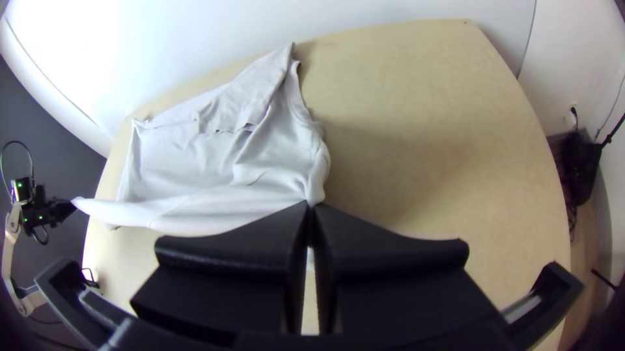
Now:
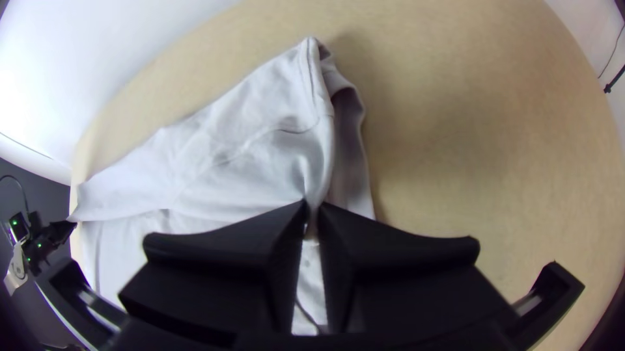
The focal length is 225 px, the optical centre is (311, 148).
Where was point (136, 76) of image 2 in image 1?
[203, 77]
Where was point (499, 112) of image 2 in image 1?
[411, 122]
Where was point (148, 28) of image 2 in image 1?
[220, 45]
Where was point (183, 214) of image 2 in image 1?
[231, 156]
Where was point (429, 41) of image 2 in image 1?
[382, 85]
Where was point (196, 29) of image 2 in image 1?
[255, 56]
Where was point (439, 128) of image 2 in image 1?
[370, 127]
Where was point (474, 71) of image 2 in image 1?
[403, 101]
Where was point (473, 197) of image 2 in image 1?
[381, 160]
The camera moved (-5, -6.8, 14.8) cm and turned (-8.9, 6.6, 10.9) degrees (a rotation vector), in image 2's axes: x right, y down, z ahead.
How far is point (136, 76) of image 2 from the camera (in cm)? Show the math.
In image 1: (203, 77)
Lens distortion: too large to triangulate
Estimated depth ≈ 32.2 cm
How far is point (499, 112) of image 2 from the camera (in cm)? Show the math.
In image 1: (411, 122)
Lens distortion: too large to triangulate
Estimated depth ≈ 11.4 cm
